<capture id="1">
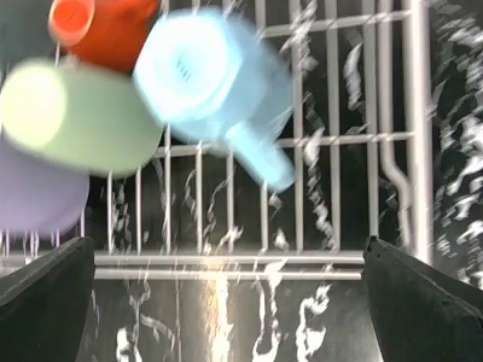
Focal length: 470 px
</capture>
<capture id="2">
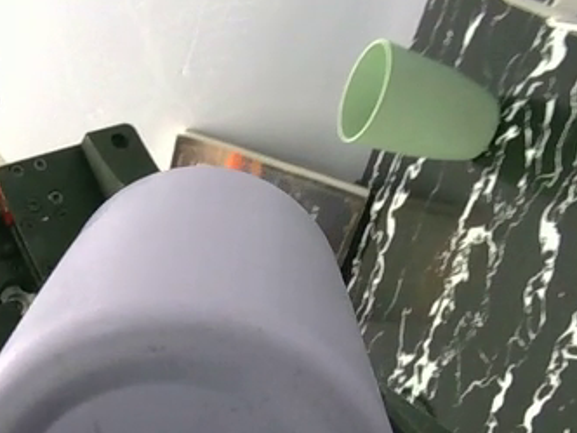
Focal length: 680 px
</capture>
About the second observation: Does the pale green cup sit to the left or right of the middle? right
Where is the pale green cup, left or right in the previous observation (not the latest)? left
